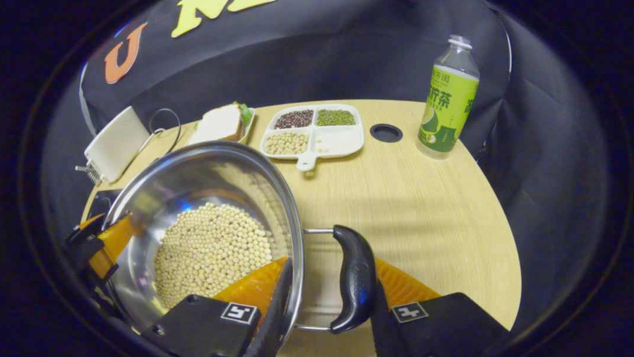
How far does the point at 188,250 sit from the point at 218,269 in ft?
0.183

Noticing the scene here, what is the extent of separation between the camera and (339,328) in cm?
7.3

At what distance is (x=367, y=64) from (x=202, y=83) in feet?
1.606

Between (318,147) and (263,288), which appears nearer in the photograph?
(263,288)

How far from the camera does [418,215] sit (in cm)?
19.0

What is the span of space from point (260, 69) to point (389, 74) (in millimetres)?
368

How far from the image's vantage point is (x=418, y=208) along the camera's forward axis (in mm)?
195

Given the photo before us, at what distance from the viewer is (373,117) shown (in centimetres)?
34.2

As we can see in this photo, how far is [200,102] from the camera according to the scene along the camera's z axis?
1.607 ft

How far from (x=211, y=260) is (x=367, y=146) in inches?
10.80

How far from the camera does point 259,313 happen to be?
63 mm

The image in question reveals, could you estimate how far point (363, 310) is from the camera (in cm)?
7.9

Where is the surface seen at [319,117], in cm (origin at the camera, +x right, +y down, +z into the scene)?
(0.3, -12.7, 33.5)

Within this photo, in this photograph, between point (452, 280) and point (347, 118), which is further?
point (347, 118)

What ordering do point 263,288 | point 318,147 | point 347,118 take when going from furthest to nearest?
point 347,118
point 318,147
point 263,288

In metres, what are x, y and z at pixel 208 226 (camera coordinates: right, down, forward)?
(-0.133, 0.064, 0.199)

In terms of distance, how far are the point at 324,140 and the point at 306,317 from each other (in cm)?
26.2

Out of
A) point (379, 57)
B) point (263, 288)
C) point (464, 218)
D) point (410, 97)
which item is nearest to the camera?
point (263, 288)

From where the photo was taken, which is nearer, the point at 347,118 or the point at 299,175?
the point at 299,175

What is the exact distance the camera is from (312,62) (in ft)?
1.401

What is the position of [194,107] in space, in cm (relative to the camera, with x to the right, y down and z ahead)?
(-41.2, -27.6, 49.6)

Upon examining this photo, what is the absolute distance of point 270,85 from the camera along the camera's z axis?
0.478 m

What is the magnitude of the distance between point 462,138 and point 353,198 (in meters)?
0.636
